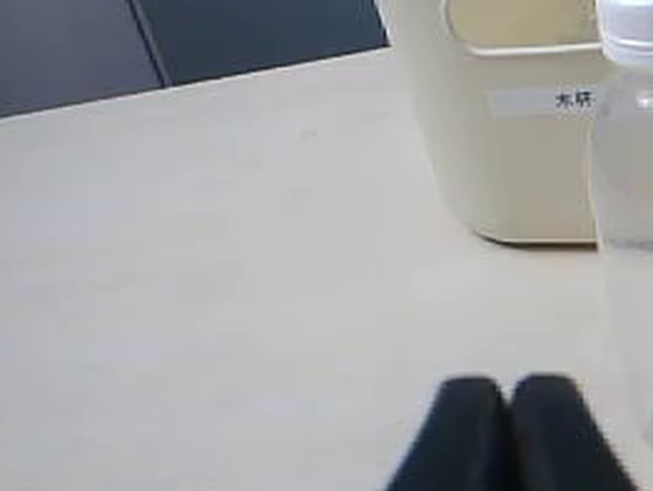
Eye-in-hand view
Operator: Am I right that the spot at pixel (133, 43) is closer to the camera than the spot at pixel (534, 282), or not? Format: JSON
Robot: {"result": false}
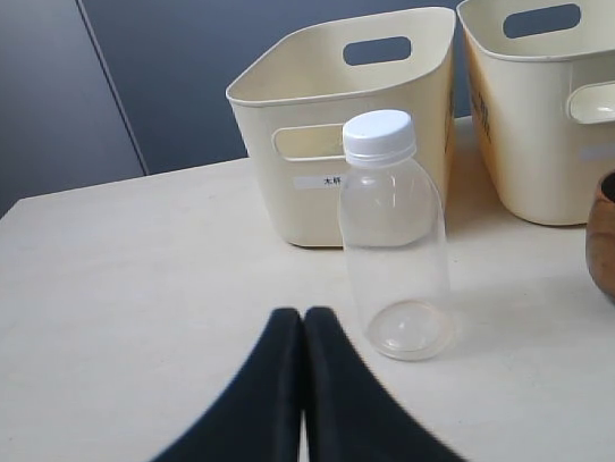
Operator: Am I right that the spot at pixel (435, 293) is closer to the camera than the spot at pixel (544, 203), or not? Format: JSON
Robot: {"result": true}
